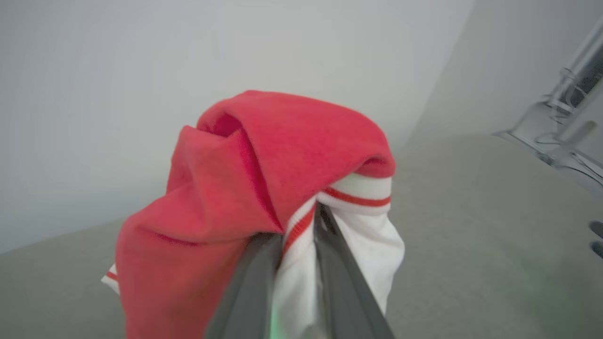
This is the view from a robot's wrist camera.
- For the log: distance between the surface at <505, 181> and the surface at <409, 287>? Use centimeters.
- ~33.2 cm
- For the log: distance between the surface at <507, 293> and the surface at <52, 136>? Use centimeters.
- ~61.6 cm
- For the log: distance between the surface at <503, 272> and the surface at <520, 278>? Use centimeters.
- ~2.3 cm
- From the camera's point of view, is the surface at <505, 181> more than 100 cm away? (yes/no)
- No
